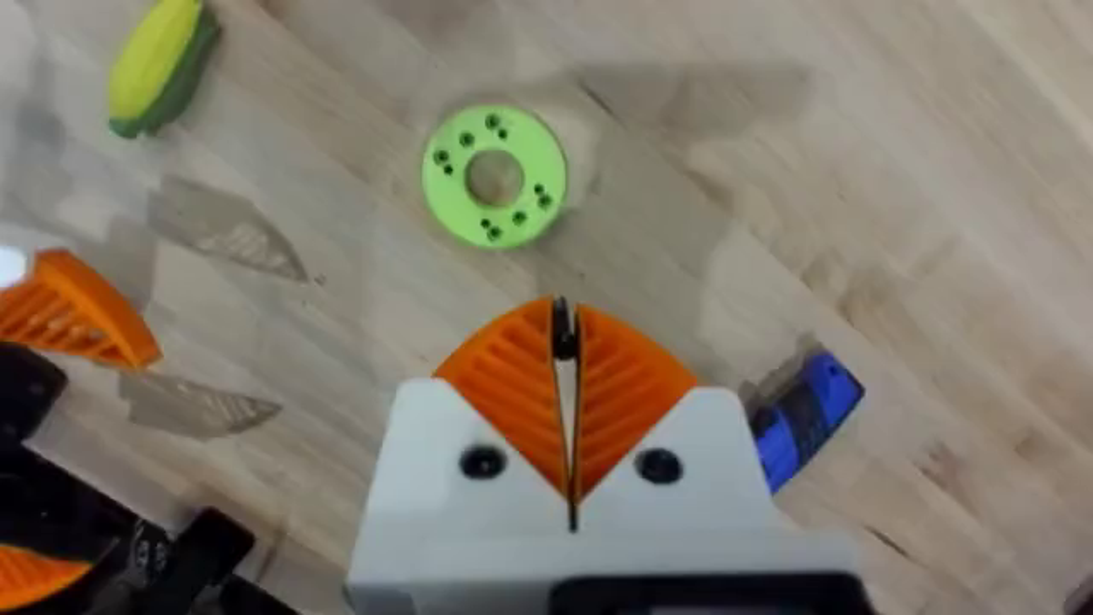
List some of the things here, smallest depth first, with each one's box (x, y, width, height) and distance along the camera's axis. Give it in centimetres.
green ring with holes: [422, 106, 145, 143]; 37.9 cm
blue and black object: [751, 350, 113, 144]; 42.1 cm

